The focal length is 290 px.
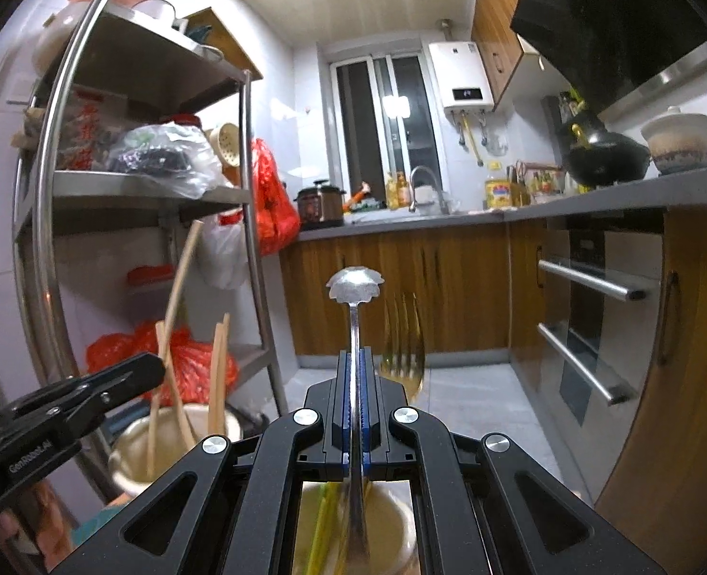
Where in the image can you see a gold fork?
[403,348]

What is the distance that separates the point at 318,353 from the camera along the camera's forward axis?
1.658 meters

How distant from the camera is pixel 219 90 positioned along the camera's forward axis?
0.676 meters

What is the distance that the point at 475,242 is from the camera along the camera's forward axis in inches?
52.14

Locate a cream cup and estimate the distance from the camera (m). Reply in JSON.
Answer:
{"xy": [385, 526], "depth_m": 0.107}

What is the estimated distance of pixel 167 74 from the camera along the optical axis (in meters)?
0.495

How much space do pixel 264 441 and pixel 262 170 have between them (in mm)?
1400

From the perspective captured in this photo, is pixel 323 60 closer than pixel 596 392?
No

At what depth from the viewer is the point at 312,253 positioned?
154.0cm

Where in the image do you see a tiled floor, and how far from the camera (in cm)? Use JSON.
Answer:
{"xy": [471, 406], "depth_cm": 111.1}

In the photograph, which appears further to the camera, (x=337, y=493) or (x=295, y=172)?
(x=295, y=172)

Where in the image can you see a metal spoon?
(355, 286)

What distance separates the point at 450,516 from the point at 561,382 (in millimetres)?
932

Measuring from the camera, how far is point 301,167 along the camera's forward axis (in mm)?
1894

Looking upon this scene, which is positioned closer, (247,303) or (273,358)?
(273,358)

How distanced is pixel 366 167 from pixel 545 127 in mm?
1307

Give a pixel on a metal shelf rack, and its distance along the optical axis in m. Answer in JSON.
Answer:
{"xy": [249, 239], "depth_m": 0.731}

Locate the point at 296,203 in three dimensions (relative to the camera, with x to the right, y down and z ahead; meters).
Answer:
(-0.342, -0.506, 1.699)

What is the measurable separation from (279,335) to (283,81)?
66.95 inches

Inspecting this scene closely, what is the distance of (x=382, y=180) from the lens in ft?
6.694

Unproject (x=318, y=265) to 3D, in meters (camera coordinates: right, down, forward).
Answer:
(-0.184, -0.115, 1.545)

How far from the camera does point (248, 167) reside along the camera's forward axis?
2.301 feet

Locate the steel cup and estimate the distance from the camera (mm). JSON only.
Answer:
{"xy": [132, 454], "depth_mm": 114}
